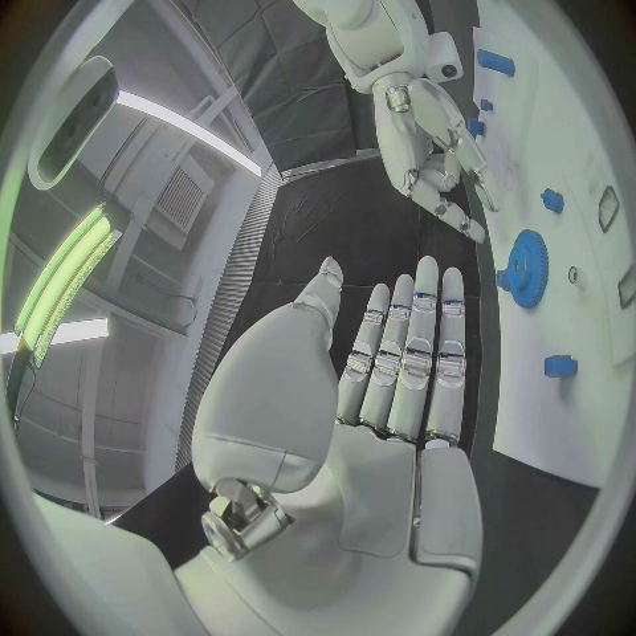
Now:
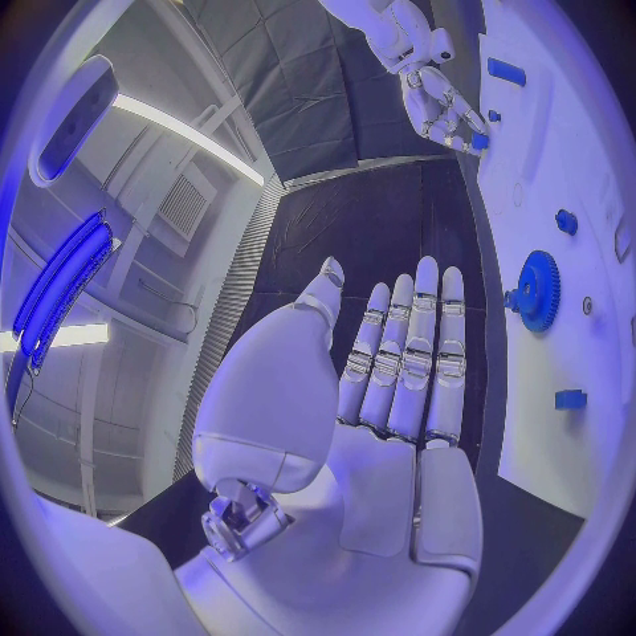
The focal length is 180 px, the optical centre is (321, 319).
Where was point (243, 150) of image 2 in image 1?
[240, 141]
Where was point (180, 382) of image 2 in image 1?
[181, 374]
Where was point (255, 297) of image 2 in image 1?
[253, 287]
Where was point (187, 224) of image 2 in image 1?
[184, 217]
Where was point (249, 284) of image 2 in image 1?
[248, 274]
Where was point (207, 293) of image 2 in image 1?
[206, 285]
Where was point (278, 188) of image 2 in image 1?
[276, 179]
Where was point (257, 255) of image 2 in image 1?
[256, 245]
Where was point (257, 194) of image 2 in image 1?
[255, 184]
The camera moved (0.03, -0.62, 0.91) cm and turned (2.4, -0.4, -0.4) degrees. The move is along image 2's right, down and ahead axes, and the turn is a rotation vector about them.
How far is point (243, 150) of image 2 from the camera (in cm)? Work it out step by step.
Same point in image 1: (240, 141)
Lens distortion: too large to triangulate
Depth ≈ 185.6 cm
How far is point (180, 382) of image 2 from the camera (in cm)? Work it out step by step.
Same point in image 1: (181, 374)
Lens distortion: too large to triangulate
Depth ≈ 141.0 cm
